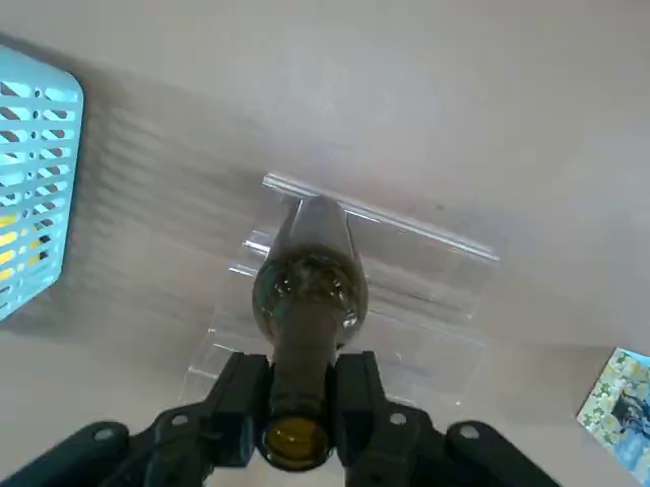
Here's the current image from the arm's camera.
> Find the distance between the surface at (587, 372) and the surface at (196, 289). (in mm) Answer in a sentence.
A string stretched from the surface at (587, 372) to the surface at (196, 289) would measure 530 mm.
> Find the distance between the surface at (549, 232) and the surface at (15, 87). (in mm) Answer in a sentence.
A string stretched from the surface at (549, 232) to the surface at (15, 87) would measure 555 mm.
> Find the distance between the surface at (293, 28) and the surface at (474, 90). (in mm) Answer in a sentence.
A string stretched from the surface at (293, 28) to the surface at (474, 90) would measure 206 mm.
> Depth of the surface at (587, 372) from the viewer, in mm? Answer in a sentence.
The depth of the surface at (587, 372) is 528 mm.
